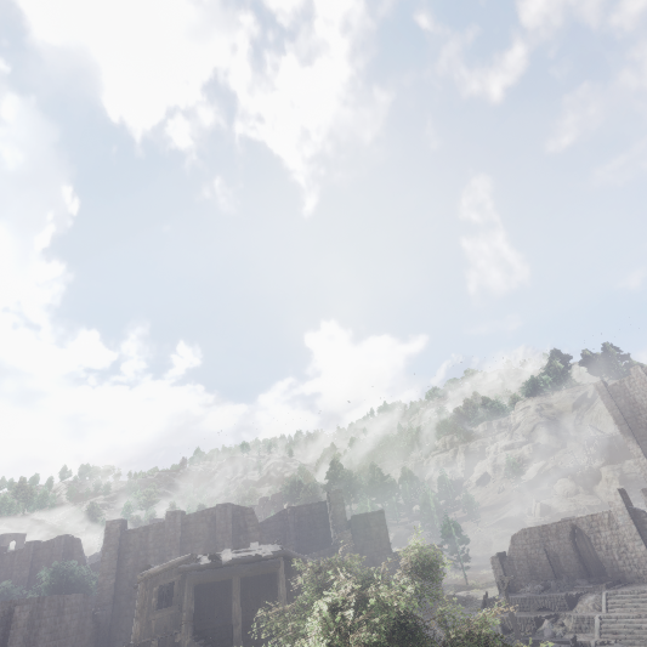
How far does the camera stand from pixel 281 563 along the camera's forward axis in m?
21.3

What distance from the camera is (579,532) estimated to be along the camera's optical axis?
111 ft

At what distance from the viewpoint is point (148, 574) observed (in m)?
20.3

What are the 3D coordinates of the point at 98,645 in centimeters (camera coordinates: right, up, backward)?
(-1643, -2371, -3095)

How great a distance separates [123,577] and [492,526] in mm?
65996

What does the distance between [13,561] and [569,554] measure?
2630 inches

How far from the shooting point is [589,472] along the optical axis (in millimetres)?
67008

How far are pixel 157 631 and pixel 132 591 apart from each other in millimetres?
17079

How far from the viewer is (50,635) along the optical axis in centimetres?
2660

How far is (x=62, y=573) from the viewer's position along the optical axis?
45.4 metres

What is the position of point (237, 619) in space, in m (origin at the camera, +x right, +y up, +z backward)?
(-4.04, -14.26, -19.73)

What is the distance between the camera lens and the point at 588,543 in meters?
33.2

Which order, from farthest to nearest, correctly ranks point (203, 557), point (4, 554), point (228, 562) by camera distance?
point (4, 554) → point (203, 557) → point (228, 562)

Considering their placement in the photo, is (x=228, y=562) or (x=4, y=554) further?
(x=4, y=554)

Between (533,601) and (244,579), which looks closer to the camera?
(244,579)

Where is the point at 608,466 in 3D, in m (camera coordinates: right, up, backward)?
(49.09, -24.30, -64.56)

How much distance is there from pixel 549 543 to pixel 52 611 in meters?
39.4

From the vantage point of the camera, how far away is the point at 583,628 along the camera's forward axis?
2771 cm

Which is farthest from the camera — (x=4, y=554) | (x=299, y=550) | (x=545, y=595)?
(x=4, y=554)

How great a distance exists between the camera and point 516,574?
38.0 metres

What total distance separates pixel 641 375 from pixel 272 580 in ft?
163

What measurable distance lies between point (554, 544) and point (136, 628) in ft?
113

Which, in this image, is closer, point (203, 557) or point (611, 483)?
point (203, 557)
